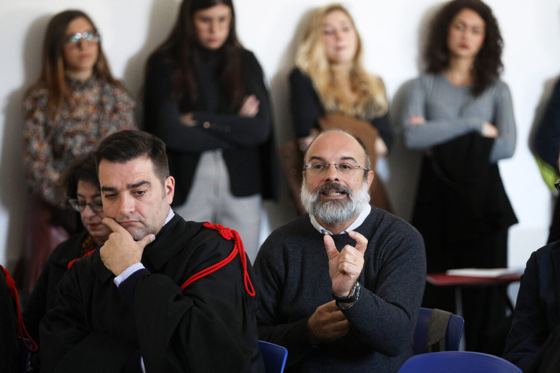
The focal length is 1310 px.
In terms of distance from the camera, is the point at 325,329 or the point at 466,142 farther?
the point at 466,142

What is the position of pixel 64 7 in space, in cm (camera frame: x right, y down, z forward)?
(-151, -126, 918)

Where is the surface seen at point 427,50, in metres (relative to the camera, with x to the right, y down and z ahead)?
(1.18, -1.10, 10.55)

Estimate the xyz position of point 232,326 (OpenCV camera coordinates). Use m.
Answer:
(-0.15, 0.44, 4.06)

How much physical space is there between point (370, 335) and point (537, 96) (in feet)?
23.2

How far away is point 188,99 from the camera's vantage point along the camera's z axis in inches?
351

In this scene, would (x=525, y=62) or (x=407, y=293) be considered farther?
(x=525, y=62)

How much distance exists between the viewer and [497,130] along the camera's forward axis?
987 cm

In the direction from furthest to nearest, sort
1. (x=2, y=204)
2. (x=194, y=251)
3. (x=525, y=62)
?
(x=525, y=62) > (x=2, y=204) > (x=194, y=251)

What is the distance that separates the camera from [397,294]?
15.7 feet

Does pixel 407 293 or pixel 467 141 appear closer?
pixel 407 293

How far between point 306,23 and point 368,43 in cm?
62

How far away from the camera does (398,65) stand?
1069cm

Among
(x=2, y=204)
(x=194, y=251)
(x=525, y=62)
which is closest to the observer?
(x=194, y=251)

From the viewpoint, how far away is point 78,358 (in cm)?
416

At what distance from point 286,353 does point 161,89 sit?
4.64 meters

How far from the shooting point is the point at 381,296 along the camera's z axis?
479cm

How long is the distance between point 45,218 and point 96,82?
3.20ft

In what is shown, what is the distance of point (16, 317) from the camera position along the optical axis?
16.3 ft

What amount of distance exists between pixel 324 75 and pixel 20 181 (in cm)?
234

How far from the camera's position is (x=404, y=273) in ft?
16.2

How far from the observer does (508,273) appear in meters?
7.64

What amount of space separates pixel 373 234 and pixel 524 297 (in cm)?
96
